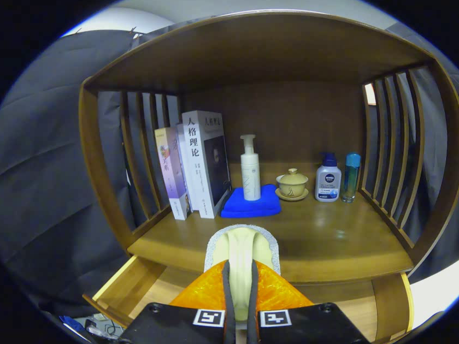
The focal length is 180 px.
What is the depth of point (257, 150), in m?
0.501
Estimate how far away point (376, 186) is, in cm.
35.2
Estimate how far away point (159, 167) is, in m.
0.407
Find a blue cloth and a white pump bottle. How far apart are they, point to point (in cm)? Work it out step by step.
Blue cloth: pixel (238, 208), depth ≈ 39.9 cm
White pump bottle: pixel (248, 158), depth ≈ 41.1 cm
Offset in the image plane ≈ 13.5 cm
Depth offset = 41.1 - 39.9 = 1.2 cm
Total distance = √(offset in the image plane² + depth offset²) = √(13.5² + 1.2²) = 13.6 cm
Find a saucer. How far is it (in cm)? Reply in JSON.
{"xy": [287, 199], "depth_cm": 43.9}
